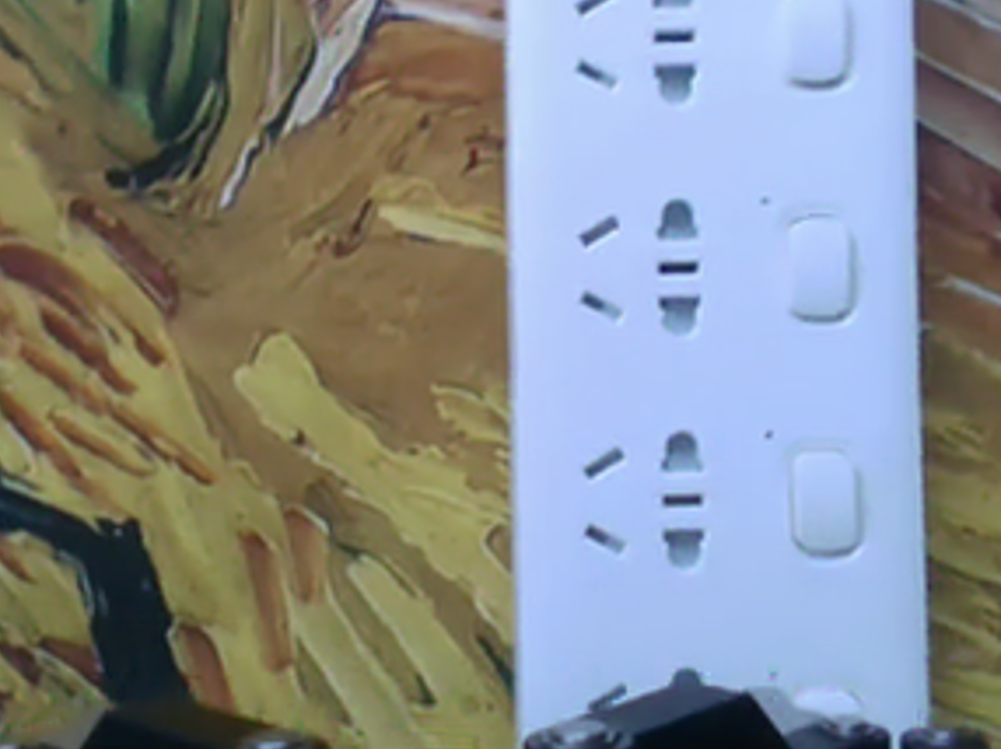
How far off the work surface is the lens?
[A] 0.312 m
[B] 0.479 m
A
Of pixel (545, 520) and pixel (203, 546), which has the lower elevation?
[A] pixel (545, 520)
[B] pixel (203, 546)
B
